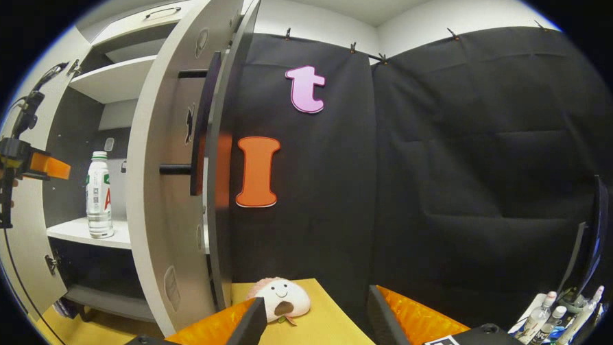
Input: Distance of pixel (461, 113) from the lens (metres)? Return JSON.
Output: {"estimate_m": 0.731}
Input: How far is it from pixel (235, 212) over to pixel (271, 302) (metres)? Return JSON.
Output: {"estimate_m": 0.419}
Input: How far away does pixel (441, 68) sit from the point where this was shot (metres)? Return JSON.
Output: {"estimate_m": 0.795}
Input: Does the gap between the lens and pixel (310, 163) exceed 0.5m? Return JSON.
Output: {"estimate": true}
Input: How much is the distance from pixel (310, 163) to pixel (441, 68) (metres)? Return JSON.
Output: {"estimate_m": 0.837}
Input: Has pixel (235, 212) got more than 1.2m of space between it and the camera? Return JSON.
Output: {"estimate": false}
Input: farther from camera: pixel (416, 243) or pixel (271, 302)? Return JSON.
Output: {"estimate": "pixel (416, 243)"}
